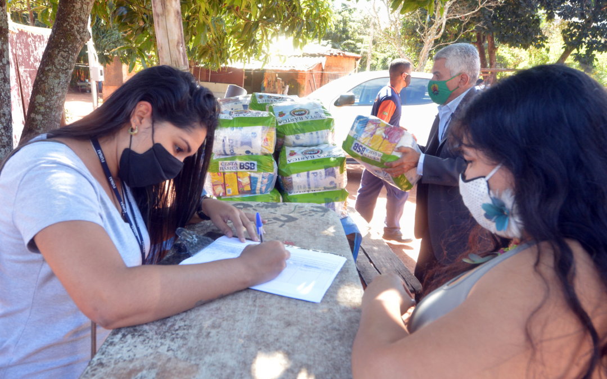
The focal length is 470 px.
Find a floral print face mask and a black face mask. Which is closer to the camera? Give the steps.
Floral print face mask: at (491, 206), depth: about 69.0 cm
Black face mask: at (148, 165), depth: about 85.9 cm
Comparison: 69.0 < 85.9
Closer to the camera: floral print face mask
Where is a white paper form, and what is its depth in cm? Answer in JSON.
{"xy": [293, 278], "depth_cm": 81.9}
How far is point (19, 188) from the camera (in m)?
0.67
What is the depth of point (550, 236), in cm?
56.6
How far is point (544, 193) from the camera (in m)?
0.59
